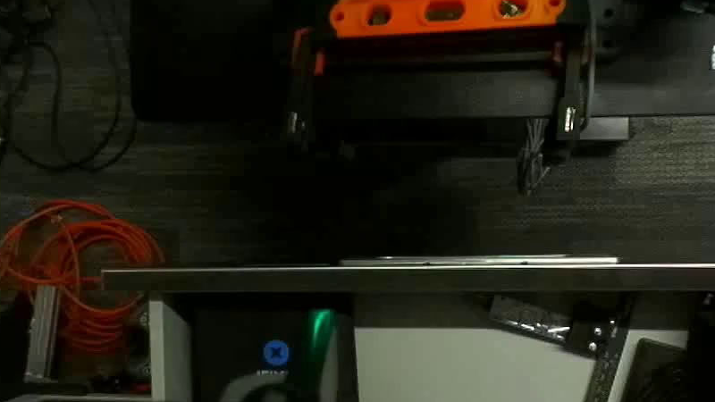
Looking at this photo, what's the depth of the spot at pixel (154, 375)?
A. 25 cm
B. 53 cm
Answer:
B
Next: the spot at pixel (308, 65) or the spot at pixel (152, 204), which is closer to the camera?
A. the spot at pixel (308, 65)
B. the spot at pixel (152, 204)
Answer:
A
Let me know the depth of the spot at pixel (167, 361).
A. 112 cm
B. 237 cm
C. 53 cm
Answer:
C
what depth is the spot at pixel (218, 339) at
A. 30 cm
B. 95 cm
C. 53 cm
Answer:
C
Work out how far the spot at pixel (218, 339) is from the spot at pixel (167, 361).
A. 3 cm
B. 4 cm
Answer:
B
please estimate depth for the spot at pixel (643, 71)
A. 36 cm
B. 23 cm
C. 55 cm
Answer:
C
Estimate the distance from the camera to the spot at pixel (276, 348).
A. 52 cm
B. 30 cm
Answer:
A
